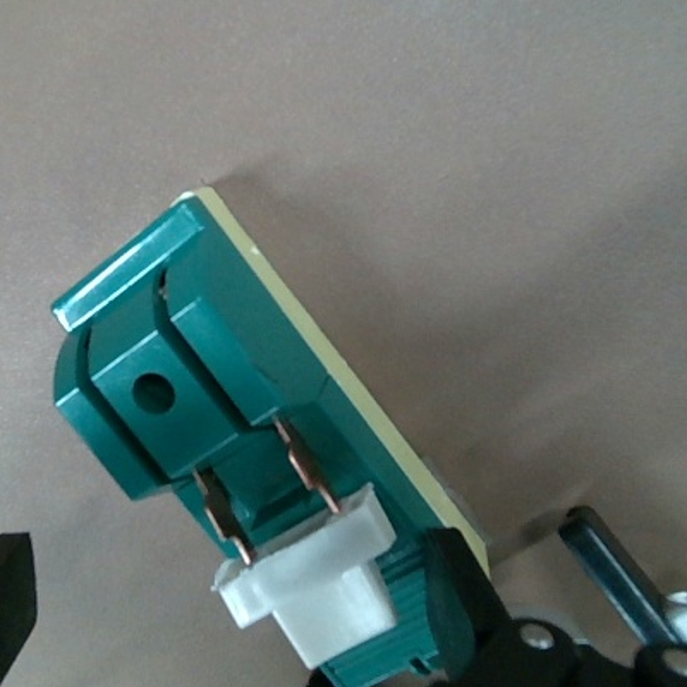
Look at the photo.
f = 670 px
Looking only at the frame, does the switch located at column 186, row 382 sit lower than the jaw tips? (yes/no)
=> No
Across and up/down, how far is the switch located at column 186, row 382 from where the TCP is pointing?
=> 1cm to the left, 5cm up
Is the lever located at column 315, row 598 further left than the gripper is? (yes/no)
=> No
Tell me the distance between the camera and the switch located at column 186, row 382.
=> About 13cm
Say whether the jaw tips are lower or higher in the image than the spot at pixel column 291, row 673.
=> Higher
